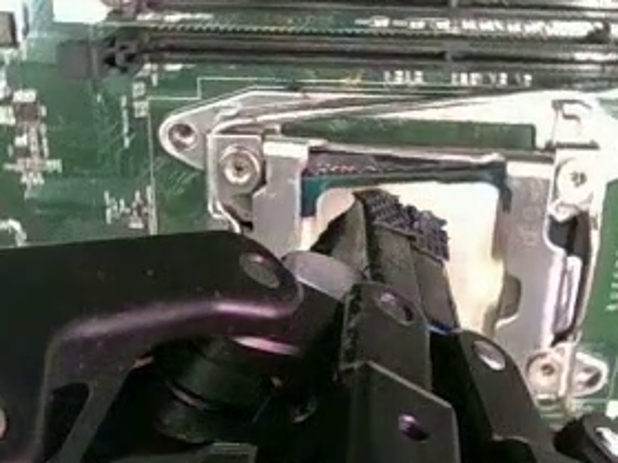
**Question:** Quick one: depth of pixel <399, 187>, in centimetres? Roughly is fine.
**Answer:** Estimated at 18cm.

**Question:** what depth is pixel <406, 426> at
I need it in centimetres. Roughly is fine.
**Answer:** 9cm or so.

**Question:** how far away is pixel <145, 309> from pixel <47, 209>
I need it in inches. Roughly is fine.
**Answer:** It's about 4in.

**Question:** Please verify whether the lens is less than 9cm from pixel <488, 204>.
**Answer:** nope

